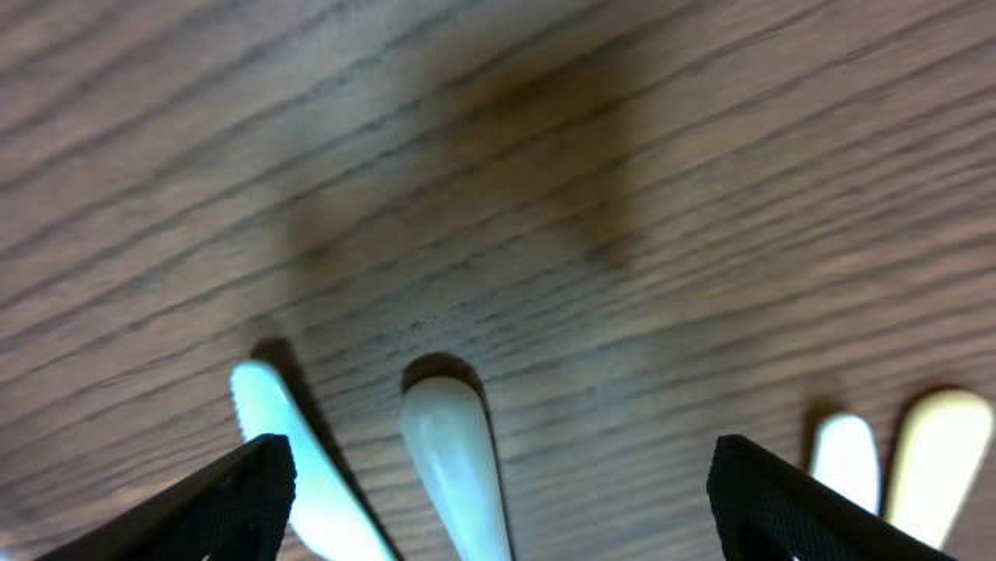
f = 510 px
sideways offset the white plastic utensil @ [444, 423] vs gripper

left by 13 mm

Compute the distance along the gripper's forward axis from the finger tips to the white plastic utensil @ [444, 423].

about 30 mm

